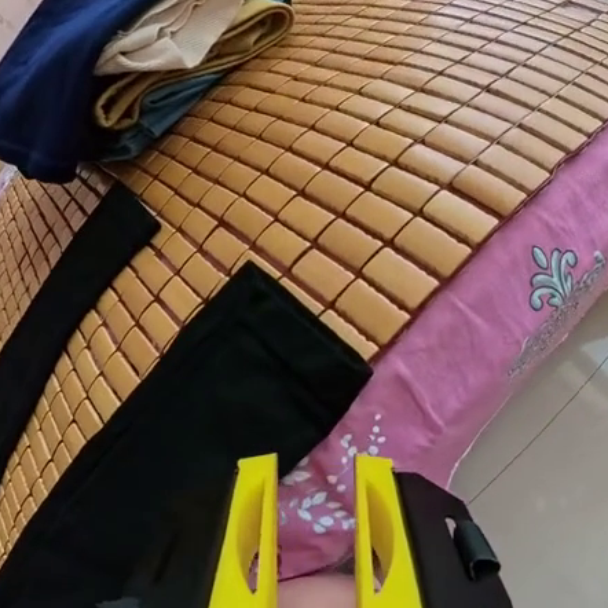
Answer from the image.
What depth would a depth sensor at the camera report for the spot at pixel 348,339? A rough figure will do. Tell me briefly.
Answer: 18 centimetres, roughly.
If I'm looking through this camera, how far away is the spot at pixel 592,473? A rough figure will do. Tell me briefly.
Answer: 46 centimetres from the camera.
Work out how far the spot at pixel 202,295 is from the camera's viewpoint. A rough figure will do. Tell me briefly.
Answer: Close to 24 centimetres.
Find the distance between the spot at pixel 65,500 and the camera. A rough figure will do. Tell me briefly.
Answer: Close to 22 centimetres.
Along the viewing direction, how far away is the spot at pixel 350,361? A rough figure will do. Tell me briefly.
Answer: Roughly 18 centimetres from the viewpoint.
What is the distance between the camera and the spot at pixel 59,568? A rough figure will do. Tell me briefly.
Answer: Roughly 20 centimetres.
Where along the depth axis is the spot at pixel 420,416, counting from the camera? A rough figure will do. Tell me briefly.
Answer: I'd estimate 18 centimetres.
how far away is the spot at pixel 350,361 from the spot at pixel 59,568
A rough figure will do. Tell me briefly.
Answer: About 25 centimetres apart.
